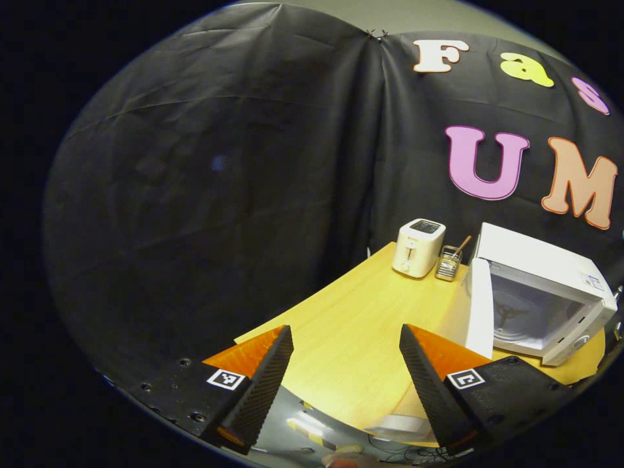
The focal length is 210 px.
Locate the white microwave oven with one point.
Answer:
(540,292)

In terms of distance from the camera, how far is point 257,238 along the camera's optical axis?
56.1 centimetres

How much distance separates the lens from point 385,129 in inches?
29.11

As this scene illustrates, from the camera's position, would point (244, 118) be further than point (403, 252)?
No

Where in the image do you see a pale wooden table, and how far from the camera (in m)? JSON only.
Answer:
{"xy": [347, 325], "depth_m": 0.410}

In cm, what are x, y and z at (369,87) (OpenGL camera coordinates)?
(20.2, 70.6, -64.4)

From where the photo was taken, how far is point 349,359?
0.32m

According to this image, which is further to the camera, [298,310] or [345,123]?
[345,123]

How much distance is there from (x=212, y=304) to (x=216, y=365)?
0.51 metres

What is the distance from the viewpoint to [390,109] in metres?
0.70

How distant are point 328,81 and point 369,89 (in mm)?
235

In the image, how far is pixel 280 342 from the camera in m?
0.11

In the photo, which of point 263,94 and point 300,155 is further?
point 300,155

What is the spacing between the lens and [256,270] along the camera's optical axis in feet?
1.90

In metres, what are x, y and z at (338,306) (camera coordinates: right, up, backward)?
(0.058, -0.198, -0.475)

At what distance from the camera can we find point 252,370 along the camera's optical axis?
0.252ft

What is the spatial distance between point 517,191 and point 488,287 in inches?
21.11

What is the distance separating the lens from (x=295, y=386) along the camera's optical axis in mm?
268

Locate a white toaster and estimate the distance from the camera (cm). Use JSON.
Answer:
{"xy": [418, 247], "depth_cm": 53.8}

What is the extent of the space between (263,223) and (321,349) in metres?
0.38
